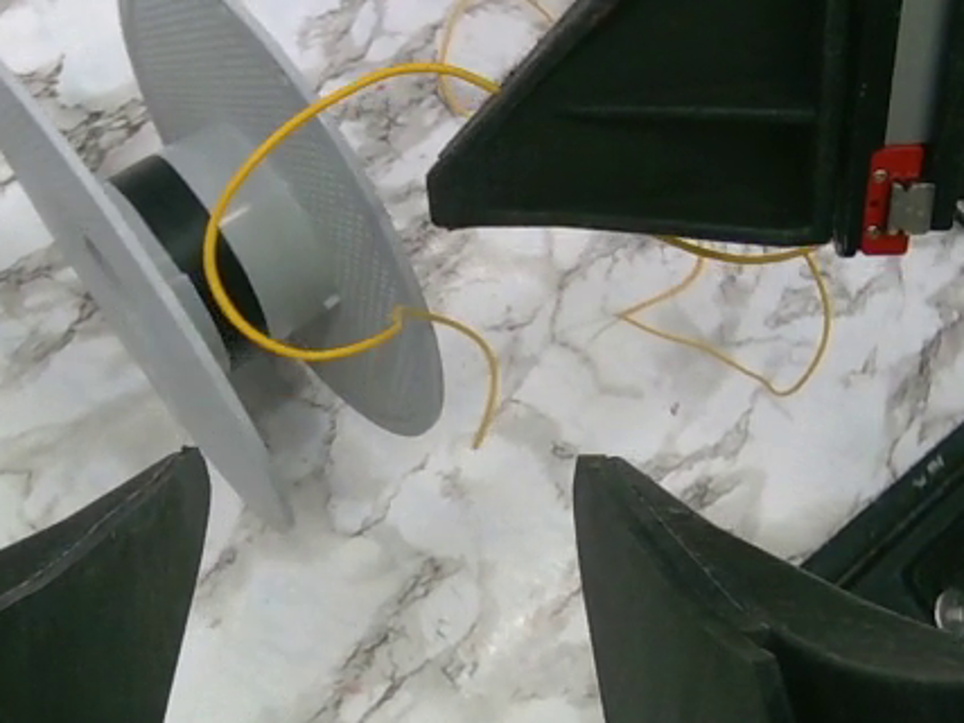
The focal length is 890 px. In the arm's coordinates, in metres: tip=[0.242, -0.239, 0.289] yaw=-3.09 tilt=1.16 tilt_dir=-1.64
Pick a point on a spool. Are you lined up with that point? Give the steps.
Spool: pixel (193, 245)
Spot straight below the gripper: (264, 565)
Offset right in the image ≈ -0.038 m
Offset up in the image ≈ 0.093 m
Image right, in the arm's axes = (cos(yaw), sin(yaw)) = (cos(-3.09), sin(-3.09)) = (-0.999, -0.052)
Image up, in the arm's axes = (-sin(yaw), cos(yaw)) = (0.052, -0.999)
Move = offset right × image right + offset up × image up = -0.038 × (-0.999, -0.052) + 0.093 × (0.052, -0.999) = (0.043, -0.091) m
Goal = tip + move = (0.242, -0.239) + (0.043, -0.091) = (0.285, -0.330) m
Length of the move = √(0.043² + (-0.091)²) = 0.101 m
Lined up (within 0.02 m)? 0.101 ≥ 0.02, so no
